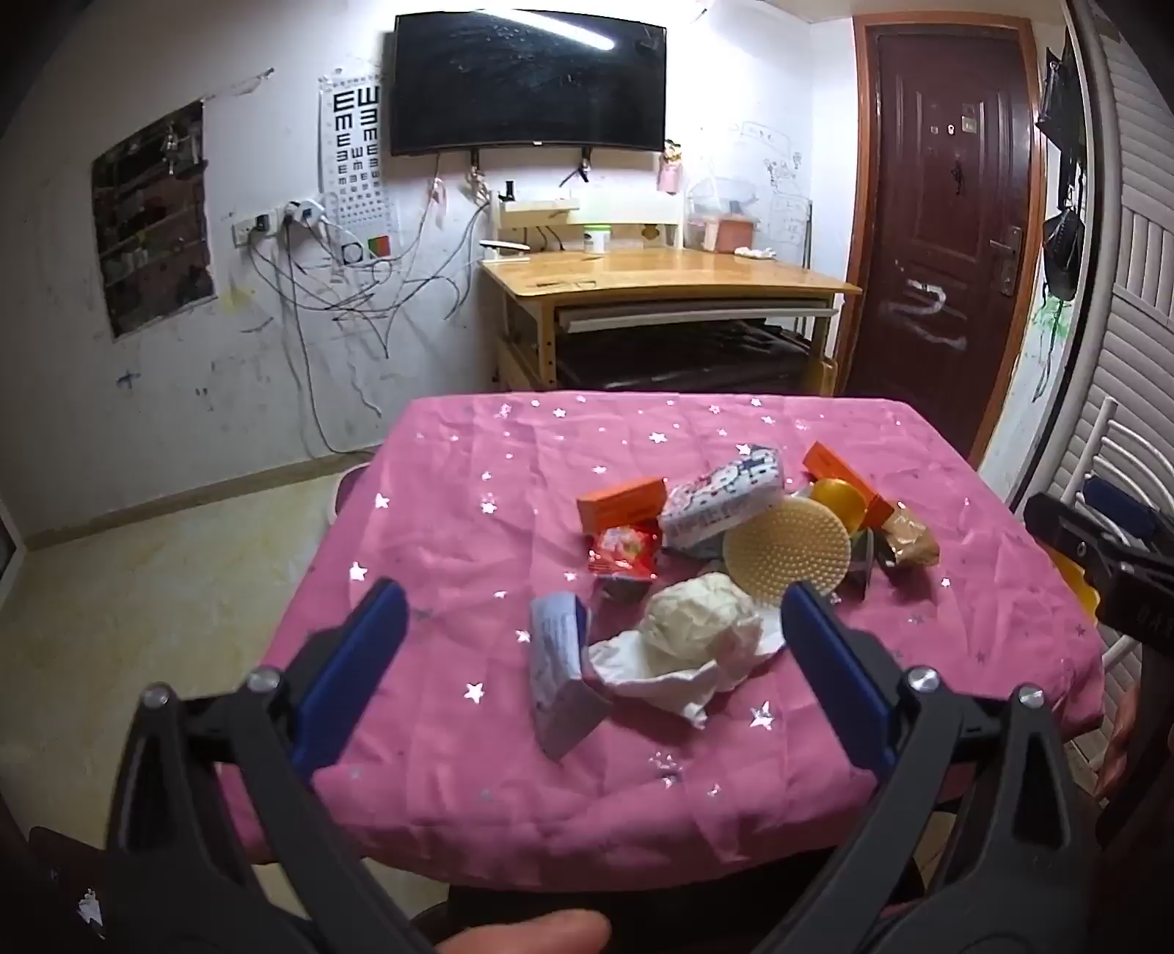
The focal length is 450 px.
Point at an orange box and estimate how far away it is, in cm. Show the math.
Position in the image: (633, 501)
Edge pixels: (580, 516), (666, 494)
Size in pixels = sqrt((666 - 580)**2 + (516 - 494)**2) = 89 px
True size ~ 5.7 cm
Distance = focal length * true size / size in pixels = 450 * 5.7 / 89 = 28.8 cm
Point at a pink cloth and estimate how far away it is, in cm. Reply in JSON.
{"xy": [442, 787], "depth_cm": 14.6}
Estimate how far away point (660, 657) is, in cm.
18.6
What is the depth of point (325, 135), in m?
0.98
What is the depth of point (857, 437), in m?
0.40
